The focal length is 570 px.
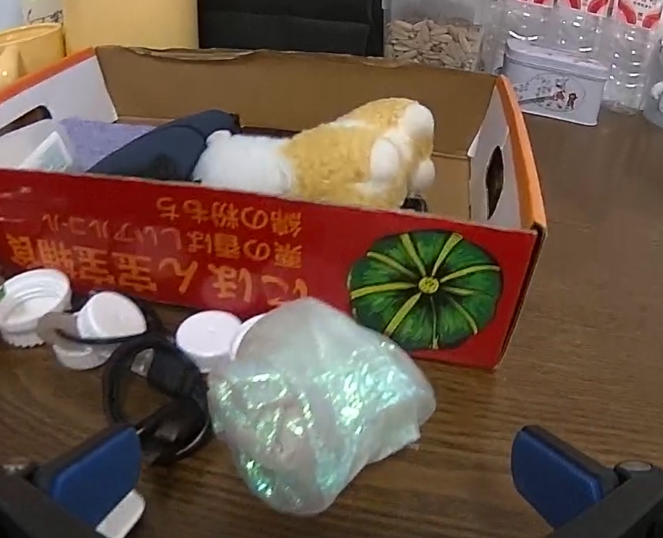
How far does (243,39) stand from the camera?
604mm

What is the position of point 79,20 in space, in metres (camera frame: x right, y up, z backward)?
(-0.243, 0.244, -0.481)

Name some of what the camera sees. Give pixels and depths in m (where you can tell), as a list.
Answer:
- shiny plastic bag (312, 399): 0.153 m
- seed jar (434, 24): 0.527 m
- black cable (158, 393)
- plush toy (341, 155): 0.254 m
- red cardboard box (210, 248): 0.230 m

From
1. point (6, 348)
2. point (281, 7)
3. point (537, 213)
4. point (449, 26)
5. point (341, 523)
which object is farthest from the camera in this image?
point (281, 7)

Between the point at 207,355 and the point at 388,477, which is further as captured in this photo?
the point at 207,355

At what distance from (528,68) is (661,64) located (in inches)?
7.77

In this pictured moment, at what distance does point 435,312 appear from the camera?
0.226 m

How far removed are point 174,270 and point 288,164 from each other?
0.232ft

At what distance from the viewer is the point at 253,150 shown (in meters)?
0.275

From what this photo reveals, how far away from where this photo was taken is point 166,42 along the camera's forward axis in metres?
0.514

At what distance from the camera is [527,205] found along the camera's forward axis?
0.222 m

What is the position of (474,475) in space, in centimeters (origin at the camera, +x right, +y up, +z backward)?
(5.3, -7.5, -19.6)

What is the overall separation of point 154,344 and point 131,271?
0.043 metres

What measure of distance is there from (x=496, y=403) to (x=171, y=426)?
13.0 centimetres

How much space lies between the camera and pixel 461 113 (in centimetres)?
40.2

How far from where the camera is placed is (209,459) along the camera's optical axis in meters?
0.196

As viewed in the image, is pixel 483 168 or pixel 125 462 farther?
pixel 483 168

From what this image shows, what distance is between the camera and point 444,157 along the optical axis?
0.422 metres
